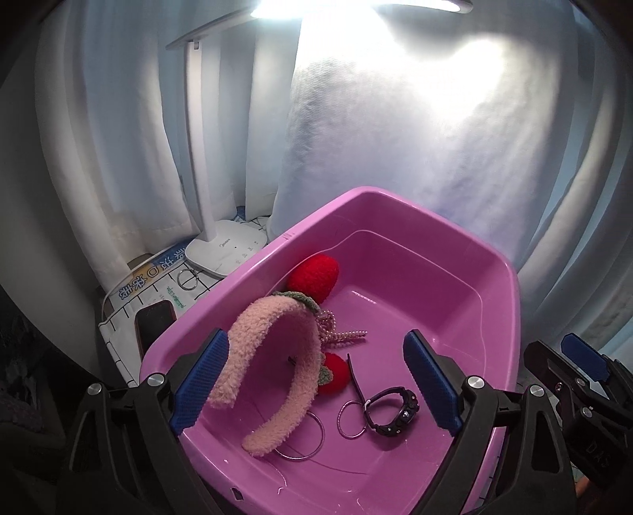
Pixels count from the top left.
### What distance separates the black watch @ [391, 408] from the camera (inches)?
Roughly 11.4 inches.

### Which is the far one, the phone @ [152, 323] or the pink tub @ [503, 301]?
The phone.

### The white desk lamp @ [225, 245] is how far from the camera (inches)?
Roughly 18.0 inches.

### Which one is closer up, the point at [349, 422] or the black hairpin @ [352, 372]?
The point at [349, 422].

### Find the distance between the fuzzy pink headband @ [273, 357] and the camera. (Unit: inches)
Roughly 12.2 inches.

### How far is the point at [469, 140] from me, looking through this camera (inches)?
Roughly 8.6 inches.

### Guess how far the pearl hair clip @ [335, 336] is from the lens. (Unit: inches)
Roughly 13.2 inches.

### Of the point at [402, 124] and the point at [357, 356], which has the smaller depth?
The point at [402, 124].

